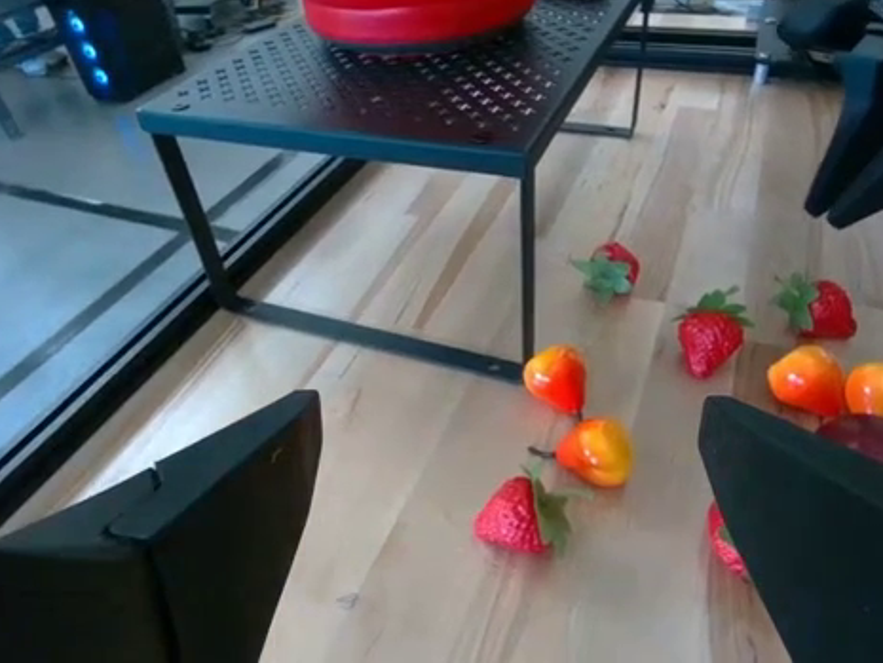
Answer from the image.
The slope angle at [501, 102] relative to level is 1°.
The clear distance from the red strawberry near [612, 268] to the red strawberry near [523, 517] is 14.1cm.
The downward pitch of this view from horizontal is 43°.
